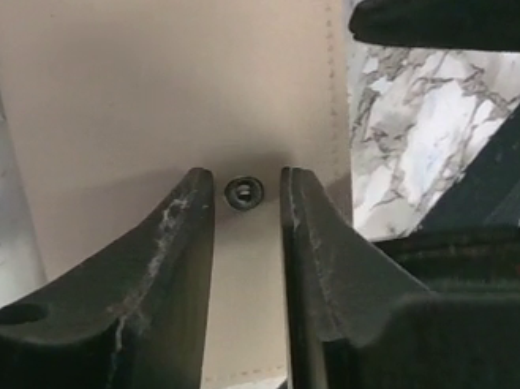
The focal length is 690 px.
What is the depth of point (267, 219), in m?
0.159
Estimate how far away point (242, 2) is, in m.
0.143
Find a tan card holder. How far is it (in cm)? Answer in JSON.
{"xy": [168, 65], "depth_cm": 14.4}
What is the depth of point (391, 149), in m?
0.270
